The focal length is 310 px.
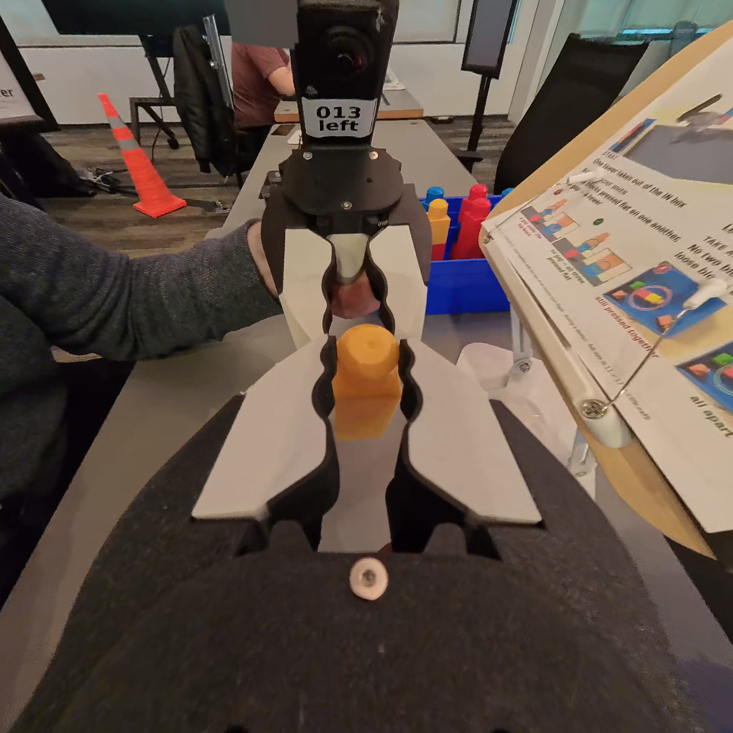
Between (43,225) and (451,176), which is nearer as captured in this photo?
(43,225)

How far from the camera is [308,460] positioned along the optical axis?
73 millimetres

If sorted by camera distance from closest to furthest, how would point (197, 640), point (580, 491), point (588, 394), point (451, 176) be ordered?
point (197, 640) < point (580, 491) < point (588, 394) < point (451, 176)

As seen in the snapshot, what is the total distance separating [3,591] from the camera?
11.09 inches

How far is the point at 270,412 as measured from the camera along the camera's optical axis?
0.281 ft

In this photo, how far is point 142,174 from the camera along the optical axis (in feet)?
7.382

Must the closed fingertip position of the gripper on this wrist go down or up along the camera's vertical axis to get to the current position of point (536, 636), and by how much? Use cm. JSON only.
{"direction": "down", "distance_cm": 4.9}

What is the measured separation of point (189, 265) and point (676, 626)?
1.779 feet

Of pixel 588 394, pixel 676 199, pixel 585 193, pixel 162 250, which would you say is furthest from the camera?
pixel 162 250

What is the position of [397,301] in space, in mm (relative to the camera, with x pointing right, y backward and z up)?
(17, -166, 35)

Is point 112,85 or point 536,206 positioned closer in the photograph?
point 536,206

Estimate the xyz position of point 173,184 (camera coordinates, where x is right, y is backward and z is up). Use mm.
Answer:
(-1781, -2839, 1679)

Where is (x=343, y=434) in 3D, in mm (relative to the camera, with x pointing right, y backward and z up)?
(-14, -184, -41)

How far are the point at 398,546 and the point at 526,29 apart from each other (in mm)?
5776

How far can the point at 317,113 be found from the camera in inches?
6.50

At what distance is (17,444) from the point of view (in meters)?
0.295

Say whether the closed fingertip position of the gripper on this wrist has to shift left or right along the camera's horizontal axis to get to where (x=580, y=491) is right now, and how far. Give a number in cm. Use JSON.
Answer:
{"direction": "right", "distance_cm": 4.6}

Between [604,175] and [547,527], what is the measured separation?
1.011 feet

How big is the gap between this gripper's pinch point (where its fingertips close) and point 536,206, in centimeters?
25.1

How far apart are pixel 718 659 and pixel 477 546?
1.117 feet

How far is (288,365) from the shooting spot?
10.5cm

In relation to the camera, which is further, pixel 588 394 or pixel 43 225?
pixel 43 225

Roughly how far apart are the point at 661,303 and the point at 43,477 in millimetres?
537

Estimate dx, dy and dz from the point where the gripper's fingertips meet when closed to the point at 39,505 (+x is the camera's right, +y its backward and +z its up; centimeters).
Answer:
(-31.7, -15.5, -14.5)

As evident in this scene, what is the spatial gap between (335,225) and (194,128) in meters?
2.261

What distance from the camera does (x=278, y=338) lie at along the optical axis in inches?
18.04

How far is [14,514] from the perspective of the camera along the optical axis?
277 millimetres
